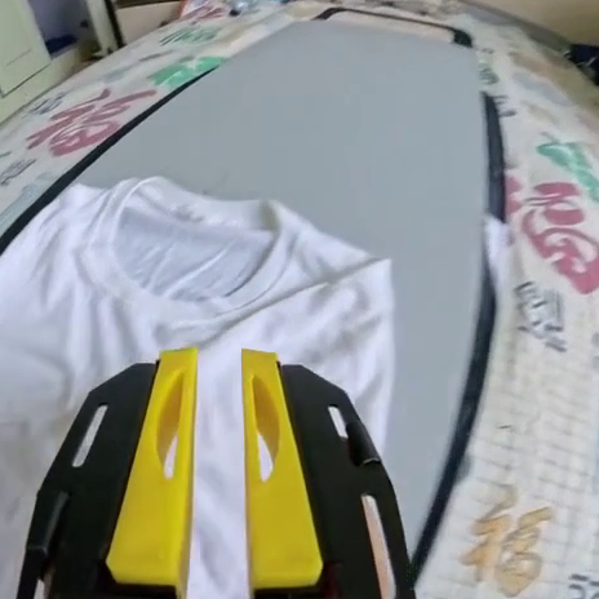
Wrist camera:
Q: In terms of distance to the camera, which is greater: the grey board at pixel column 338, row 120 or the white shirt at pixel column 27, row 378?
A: The grey board, by depth.
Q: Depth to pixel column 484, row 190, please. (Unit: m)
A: 0.436 metres, roughly.
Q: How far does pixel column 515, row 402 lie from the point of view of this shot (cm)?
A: Maybe 28.8 centimetres.
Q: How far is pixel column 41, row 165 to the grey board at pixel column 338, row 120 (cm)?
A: That's roughly 47.9 centimetres.
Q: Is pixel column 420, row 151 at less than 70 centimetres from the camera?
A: yes
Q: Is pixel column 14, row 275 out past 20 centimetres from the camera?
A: yes
